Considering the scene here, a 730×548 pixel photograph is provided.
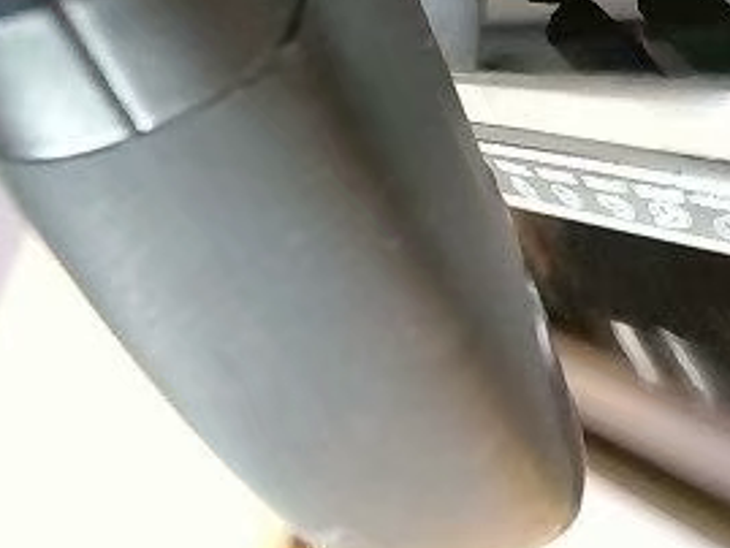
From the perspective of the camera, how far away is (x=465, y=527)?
94 millimetres

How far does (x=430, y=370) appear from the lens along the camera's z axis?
0.075m

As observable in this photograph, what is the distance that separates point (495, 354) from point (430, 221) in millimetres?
18

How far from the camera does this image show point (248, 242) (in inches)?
2.63

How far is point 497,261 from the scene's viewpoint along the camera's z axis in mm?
78

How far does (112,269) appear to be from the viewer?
0.075m

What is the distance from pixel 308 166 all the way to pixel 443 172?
14 millimetres

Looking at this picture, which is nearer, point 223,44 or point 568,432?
point 223,44

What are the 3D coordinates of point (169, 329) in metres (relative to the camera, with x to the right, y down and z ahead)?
(-0.017, 0.005, 0.078)

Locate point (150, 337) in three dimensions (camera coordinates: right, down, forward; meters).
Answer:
(-0.019, 0.005, 0.081)

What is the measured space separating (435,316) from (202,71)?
0.029 meters

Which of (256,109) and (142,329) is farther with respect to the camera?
(142,329)

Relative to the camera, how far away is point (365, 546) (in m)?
0.100

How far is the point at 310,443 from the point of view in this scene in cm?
8.1

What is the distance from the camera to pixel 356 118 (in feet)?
0.198

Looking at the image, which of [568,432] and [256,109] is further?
[568,432]

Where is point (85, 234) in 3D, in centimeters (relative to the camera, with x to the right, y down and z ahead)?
(-2.3, -0.4, 7.3)

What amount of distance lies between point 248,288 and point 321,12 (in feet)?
0.079

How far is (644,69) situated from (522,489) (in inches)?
4.29

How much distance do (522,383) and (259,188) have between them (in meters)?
0.038

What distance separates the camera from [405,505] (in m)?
0.089
